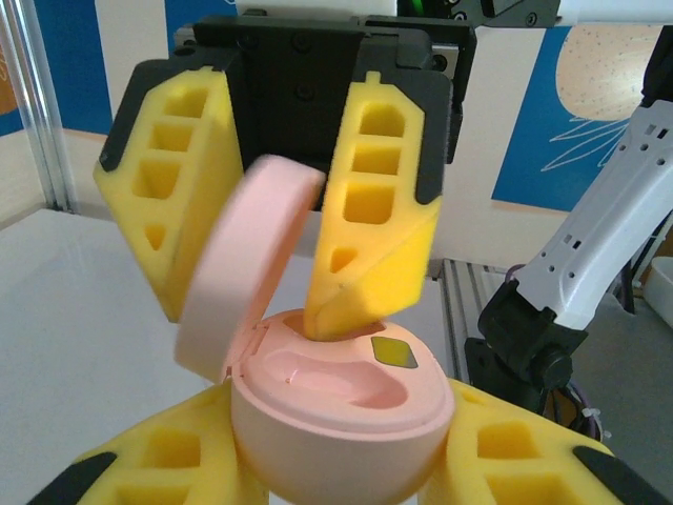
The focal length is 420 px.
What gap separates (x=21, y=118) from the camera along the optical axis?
27.15 inches

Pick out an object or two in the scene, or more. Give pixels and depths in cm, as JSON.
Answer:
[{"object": "pink charging case", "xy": [337, 410], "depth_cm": 6.2}]

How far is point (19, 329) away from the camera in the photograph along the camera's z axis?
0.484m

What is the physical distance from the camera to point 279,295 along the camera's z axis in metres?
0.598

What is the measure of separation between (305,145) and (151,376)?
400 millimetres

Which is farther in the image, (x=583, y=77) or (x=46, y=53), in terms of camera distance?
(x=46, y=53)

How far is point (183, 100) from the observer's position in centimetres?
10.8

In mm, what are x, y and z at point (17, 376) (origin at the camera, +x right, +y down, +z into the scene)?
(-335, 130, 429)

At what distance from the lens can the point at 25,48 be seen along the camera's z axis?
647mm

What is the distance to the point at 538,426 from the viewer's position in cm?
6.8

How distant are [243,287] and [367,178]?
0.041m

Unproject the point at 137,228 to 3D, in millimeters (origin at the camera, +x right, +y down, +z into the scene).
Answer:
(-44, -5, 90)

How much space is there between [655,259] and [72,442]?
0.846 m

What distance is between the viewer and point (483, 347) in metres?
0.526

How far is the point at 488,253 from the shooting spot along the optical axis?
2.399 feet

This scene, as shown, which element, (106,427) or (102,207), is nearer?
(106,427)

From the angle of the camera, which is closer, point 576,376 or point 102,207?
point 576,376

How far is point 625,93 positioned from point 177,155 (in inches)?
26.93
